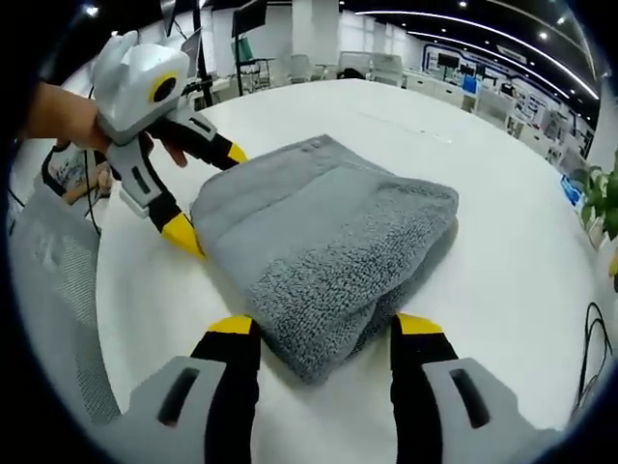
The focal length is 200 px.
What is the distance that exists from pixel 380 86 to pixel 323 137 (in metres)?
0.829

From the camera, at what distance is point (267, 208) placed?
0.158m

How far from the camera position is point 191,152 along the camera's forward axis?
18.7 centimetres

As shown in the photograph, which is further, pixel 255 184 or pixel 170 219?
pixel 255 184

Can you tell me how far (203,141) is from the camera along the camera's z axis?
180 millimetres

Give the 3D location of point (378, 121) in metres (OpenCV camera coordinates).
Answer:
(0.127, -0.230, 0.391)

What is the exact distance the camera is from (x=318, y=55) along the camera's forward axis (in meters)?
3.226

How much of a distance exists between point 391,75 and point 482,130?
2.469 m

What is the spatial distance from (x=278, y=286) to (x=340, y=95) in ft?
2.247

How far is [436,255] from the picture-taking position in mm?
159

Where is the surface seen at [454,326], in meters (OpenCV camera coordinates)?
(0.101, 0.074, 0.115)

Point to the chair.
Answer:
(53,290)

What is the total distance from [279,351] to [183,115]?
8.99 inches

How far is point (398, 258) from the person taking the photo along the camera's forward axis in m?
0.106

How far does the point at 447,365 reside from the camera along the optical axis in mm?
51

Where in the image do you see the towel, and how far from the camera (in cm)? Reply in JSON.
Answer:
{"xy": [328, 232], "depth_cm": 13.1}

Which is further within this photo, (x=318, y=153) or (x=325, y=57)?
(x=325, y=57)

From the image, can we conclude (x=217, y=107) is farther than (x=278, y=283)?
Yes

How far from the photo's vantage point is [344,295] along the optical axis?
0.316ft
